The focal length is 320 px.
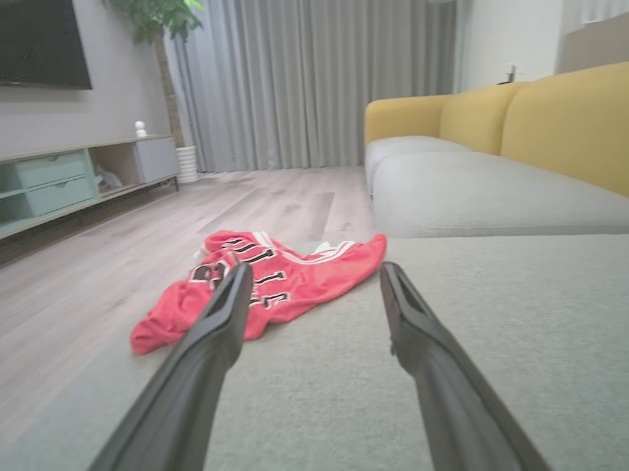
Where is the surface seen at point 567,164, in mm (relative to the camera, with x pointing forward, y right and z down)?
(1051, 845, -239)

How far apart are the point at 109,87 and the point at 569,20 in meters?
3.127

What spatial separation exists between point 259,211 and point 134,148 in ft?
3.798

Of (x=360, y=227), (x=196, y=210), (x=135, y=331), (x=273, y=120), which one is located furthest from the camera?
(x=273, y=120)

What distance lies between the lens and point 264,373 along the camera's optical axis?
252mm

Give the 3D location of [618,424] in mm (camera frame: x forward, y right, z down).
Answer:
(184, 191, 118)

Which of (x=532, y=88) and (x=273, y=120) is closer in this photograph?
(x=532, y=88)

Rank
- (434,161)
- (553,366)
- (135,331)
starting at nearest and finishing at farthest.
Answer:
(553,366)
(135,331)
(434,161)

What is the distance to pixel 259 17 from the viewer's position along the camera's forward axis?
11.307ft

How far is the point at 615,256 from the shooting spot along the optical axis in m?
0.371

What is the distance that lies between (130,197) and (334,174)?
1936 mm

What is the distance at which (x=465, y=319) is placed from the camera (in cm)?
28.5

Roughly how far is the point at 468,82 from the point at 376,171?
201.4 cm

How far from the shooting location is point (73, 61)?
2.184 meters

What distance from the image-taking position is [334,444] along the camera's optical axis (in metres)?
0.195

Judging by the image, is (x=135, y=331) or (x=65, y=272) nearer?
(x=135, y=331)

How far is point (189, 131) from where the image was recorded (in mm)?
3918

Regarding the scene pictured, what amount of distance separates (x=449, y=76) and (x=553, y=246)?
11.911 feet

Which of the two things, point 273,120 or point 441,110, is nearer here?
point 441,110

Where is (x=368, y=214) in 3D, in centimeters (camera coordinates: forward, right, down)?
(191.8, 32.4, -12.7)

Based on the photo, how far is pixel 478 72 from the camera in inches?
105.54

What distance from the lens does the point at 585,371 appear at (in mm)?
220

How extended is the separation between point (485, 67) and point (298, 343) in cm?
301.4
